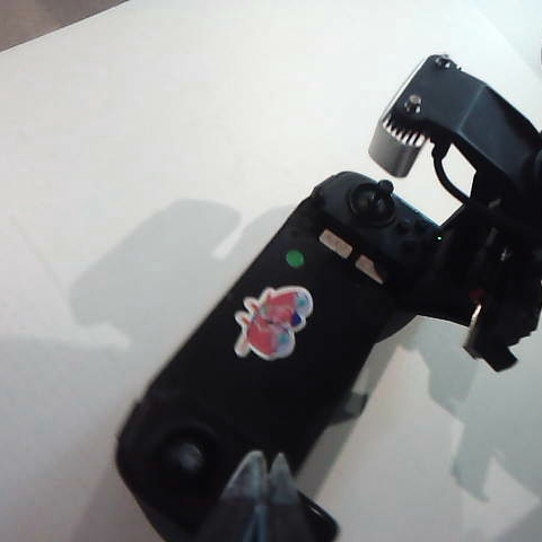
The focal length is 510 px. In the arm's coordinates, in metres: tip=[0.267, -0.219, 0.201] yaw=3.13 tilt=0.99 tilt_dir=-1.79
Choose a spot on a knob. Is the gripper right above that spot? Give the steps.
Knob: pixel (184, 457)
Going straight down, the gripper lands at: (190, 499)
Error right in the image ≈ -0.004 m
Error up in the image ≈ 0.016 m
Image right, in the arm's axes = (cos(yaw), sin(yaw)) = (cos(3.13), sin(3.13)) = (-1.000, 0.012)
Image up, in the arm's axes = (-sin(yaw), cos(yaw)) = (-0.012, -1.000)
Move = error right × image right + error up × image up = -0.004 × (-1.000, 0.012) + 0.016 × (-0.012, -1.000) = (0.004, -0.016) m
Target = tip + move = (0.267, -0.219) + (0.004, -0.016) = (0.271, -0.235) m
Length of the move = √(0.004² + (-0.016)²) = 0.016 m
Lined up (within 0.02 m)? 0.016 < 0.02, so yes
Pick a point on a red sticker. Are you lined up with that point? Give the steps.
Red sticker: pixel (273, 322)
Going straight down, the gripper lands at: (190, 499)
Error right in the image ≈ 0.032 m
Error up in the image ≈ 0.084 m
Image right, in the arm's axes = (cos(yaw), sin(yaw)) = (cos(3.13), sin(3.13)) = (-1.000, 0.012)
Image up, in the arm's axes = (-sin(yaw), cos(yaw)) = (-0.012, -1.000)
Move = error right × image right + error up × image up = 0.032 × (-1.000, 0.012) + 0.084 × (-0.012, -1.000) = (-0.033, -0.084) m
Target = tip + move = (0.267, -0.219) + (-0.033, -0.084) = (0.234, -0.303) m
Length of the move = √((-0.033)² + (-0.084)²) = 0.090 m
Lined up (within 0.02 m)? 0.090 ≥ 0.02, so no
